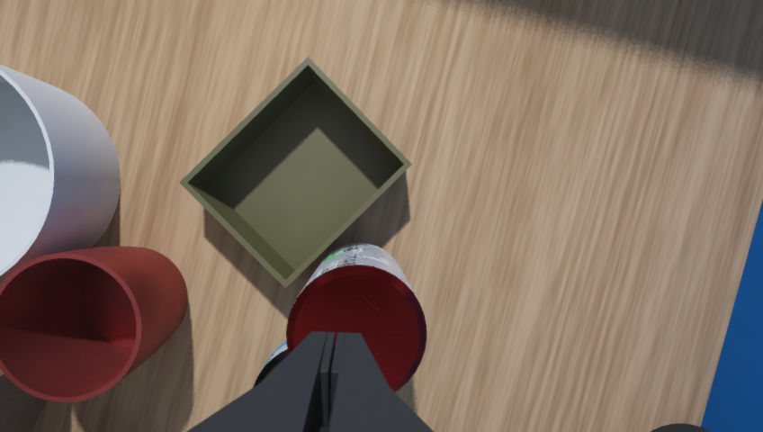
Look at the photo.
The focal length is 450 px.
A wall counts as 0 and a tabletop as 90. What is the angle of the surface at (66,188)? 1 degree
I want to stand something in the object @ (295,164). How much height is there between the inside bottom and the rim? 1.6 in
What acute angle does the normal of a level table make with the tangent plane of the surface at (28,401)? 0 degrees
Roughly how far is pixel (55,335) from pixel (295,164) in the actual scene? 7.4 in
